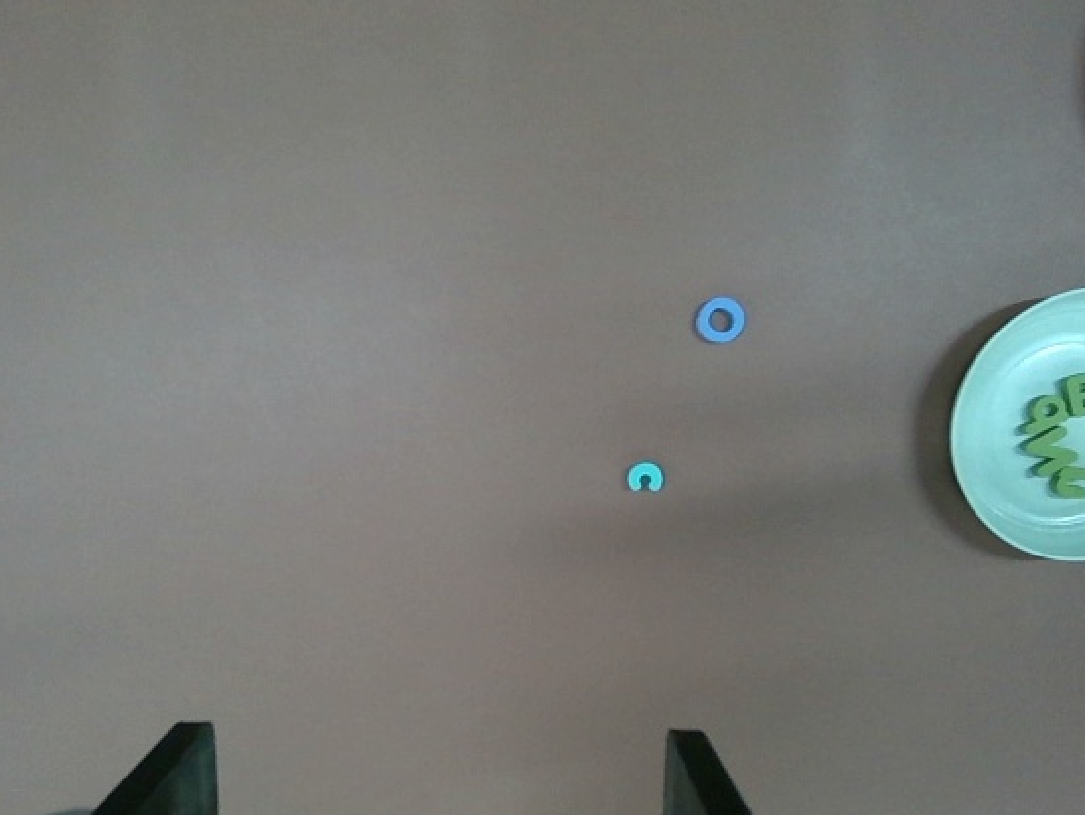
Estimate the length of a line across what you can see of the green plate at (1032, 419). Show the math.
Actual span ~ 18.1 cm
Edge pixels: (1032, 306), (1032, 553)
Span in the image = 553 - 306 = 247 px
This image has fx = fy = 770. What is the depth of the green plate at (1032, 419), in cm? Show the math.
Depth = focal length * actual span / span in the image = 770 * 18.1 / 247 = 56.4 cm
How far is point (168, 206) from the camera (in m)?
0.559
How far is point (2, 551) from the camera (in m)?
0.598
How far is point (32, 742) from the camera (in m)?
0.621
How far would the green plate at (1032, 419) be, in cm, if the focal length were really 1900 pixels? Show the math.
Depth = focal length * actual span / span in the image = 1900 * 18.1 / 247 = 139.2 cm
